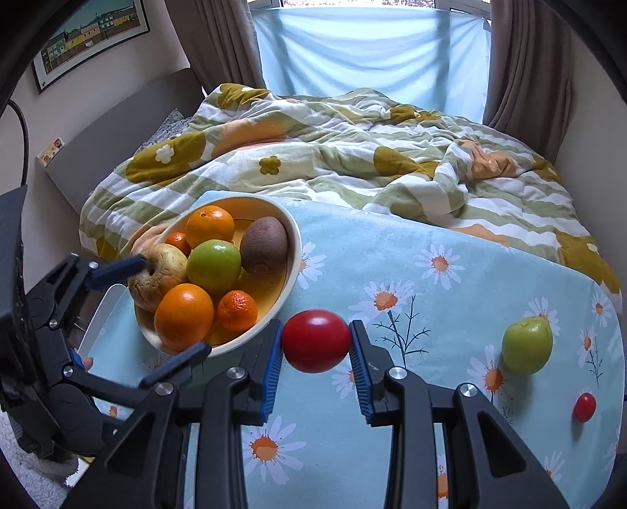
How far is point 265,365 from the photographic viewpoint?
3.31 inches

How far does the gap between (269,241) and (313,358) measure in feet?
0.459

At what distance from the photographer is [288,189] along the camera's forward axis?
61.1 centimetres

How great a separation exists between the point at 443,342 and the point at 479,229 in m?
0.389

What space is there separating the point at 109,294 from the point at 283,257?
23.5cm

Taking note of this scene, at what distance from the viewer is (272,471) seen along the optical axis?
14.1 cm

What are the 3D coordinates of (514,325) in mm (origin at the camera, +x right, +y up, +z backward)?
(177, -51, -153)

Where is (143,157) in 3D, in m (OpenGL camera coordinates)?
(-0.636, 0.412, -0.659)

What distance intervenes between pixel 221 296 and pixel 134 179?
81.4 cm

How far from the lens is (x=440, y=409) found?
0.062 m

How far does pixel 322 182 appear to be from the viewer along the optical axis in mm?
603

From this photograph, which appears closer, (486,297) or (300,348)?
(300,348)

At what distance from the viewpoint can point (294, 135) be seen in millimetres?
757

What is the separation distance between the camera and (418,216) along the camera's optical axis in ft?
1.490

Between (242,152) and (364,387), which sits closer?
(364,387)

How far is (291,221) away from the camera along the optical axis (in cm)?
23.8

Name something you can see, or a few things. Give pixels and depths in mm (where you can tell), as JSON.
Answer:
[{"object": "flowered duvet", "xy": [353, 157], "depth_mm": 613}, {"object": "small red tomato", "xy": [585, 407]}, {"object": "large orange", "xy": [184, 311], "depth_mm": 173}, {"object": "tablecloth", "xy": [431, 313], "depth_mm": 201}, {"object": "green apple", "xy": [527, 345]}, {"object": "cream bowl", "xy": [295, 251], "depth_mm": 218}]

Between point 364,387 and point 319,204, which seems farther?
point 319,204
